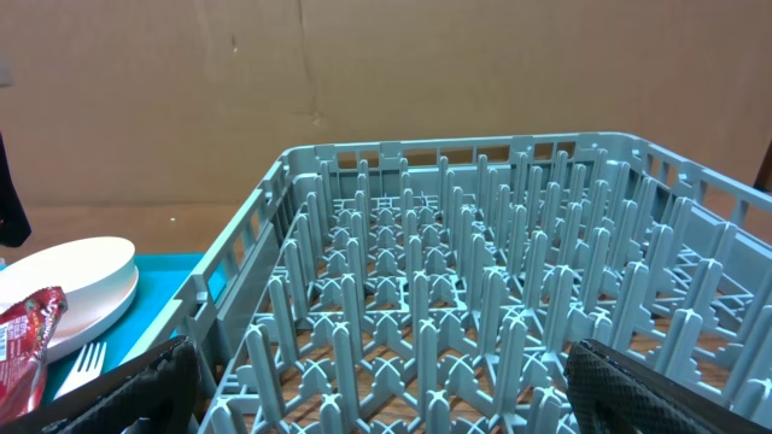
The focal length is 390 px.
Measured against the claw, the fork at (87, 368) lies left.
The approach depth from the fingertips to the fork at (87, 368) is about 17 centimetres.
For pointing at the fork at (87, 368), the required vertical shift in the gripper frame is down.
